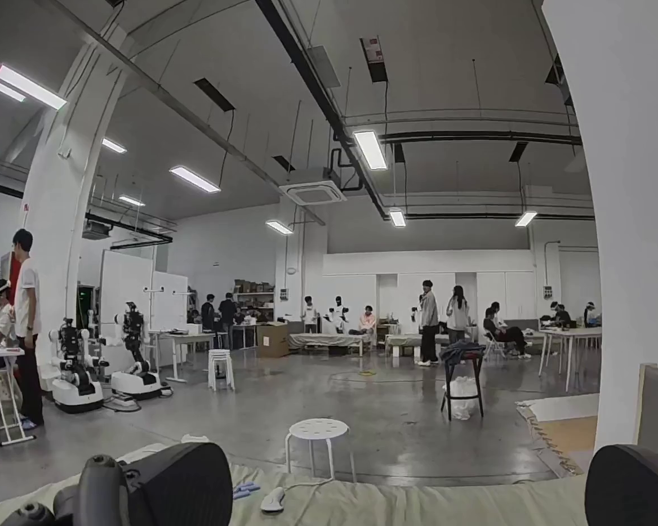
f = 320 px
Find the difference in distance from the camera, point (315,241) versus point (403,380). Measure in m. Roughly is fine.
about 5.1 meters
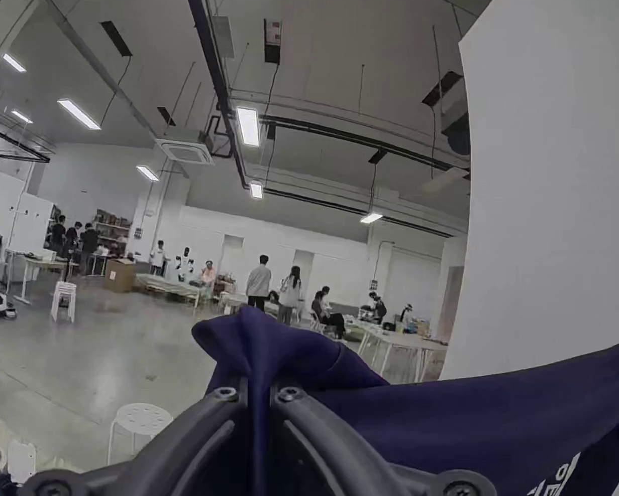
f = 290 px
Find the difference in distance from the camera, point (117,193) versus point (160,364). Measure in m. Roughly is fine.
about 5.1 meters
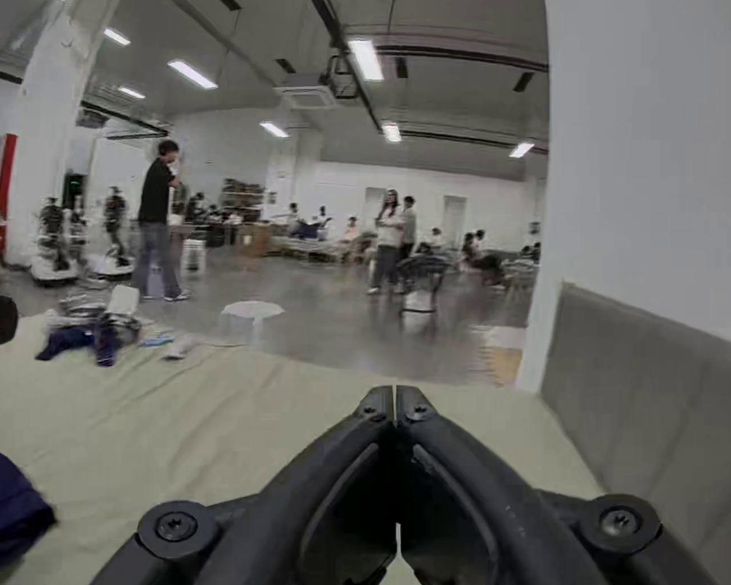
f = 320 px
Find the difference in distance from the camera, point (403,341) versus point (526,409). Measure in m. Roughly is fine.
about 2.1 meters
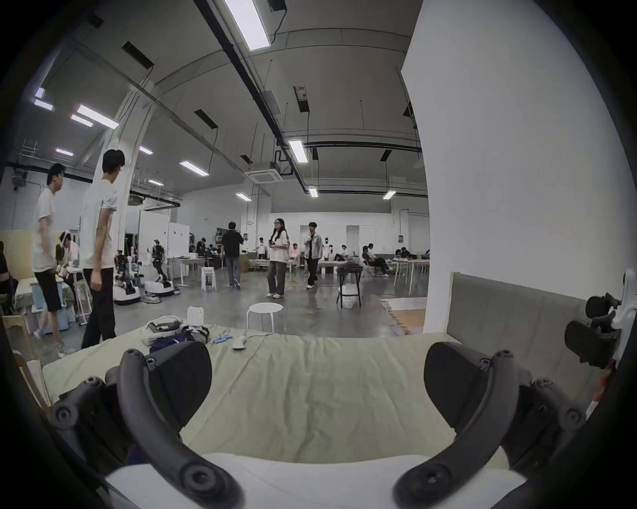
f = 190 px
Find the difference in distance from the camera, point (283,185) versus point (152,228). Measure in m. Roughly is fine.
about 5.3 meters
